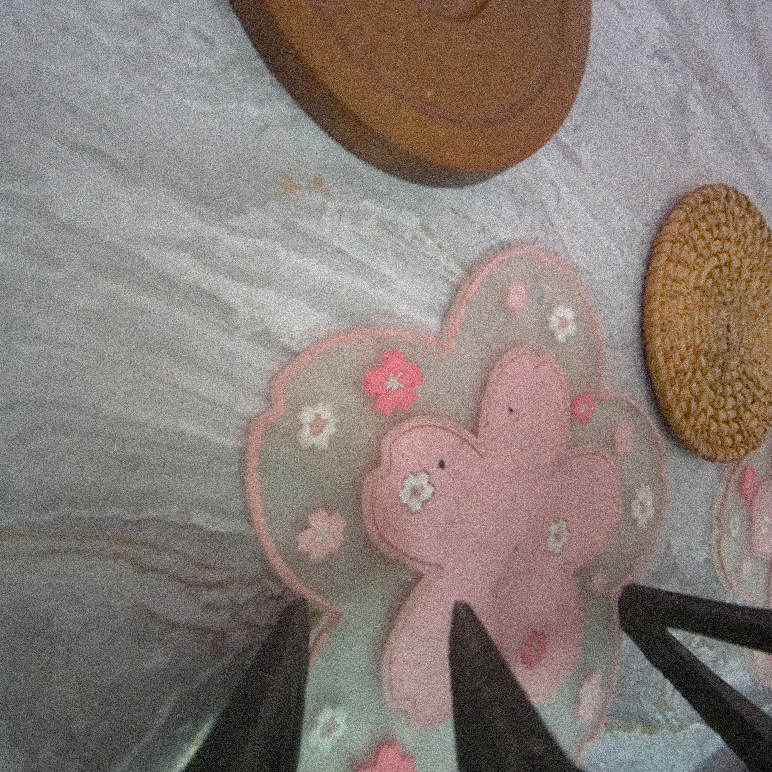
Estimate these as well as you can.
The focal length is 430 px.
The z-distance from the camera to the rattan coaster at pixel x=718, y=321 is 0.18 m.
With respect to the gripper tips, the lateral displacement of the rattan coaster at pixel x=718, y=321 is 0.14 m right.
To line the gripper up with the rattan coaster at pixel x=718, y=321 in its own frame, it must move 0.03 m up.
